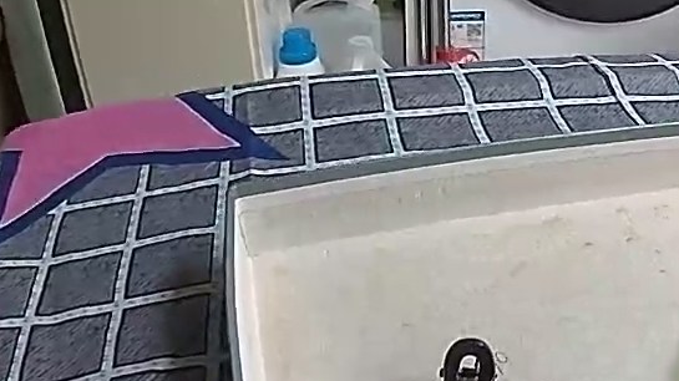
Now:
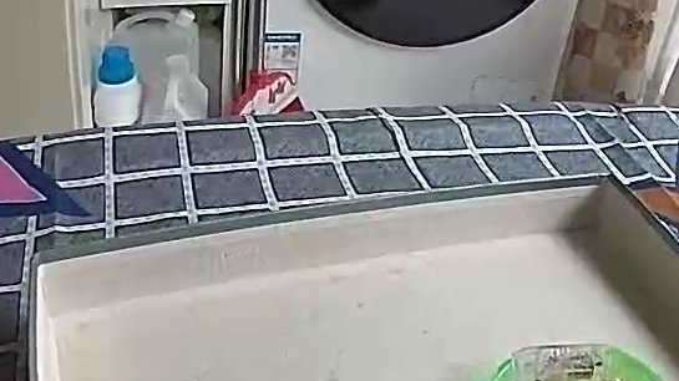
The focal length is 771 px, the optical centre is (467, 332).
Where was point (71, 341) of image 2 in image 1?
[271, 281]
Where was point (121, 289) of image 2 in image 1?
[327, 226]
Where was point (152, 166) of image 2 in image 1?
[352, 111]
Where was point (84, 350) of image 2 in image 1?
[285, 290]
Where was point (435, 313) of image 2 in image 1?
[669, 253]
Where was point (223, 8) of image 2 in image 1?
out of view
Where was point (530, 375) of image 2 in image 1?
out of view
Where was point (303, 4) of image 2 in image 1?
out of view
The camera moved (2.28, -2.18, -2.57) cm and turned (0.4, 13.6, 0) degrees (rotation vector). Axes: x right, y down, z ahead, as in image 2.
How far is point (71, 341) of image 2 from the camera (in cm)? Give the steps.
Same point in image 1: (271, 281)
Lens distortion: too large to triangulate
Depth by eye ~ 29.7 cm
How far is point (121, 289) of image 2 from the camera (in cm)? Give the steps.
Same point in image 1: (327, 226)
Lens distortion: too large to triangulate
Depth by eye ~ 31.0 cm
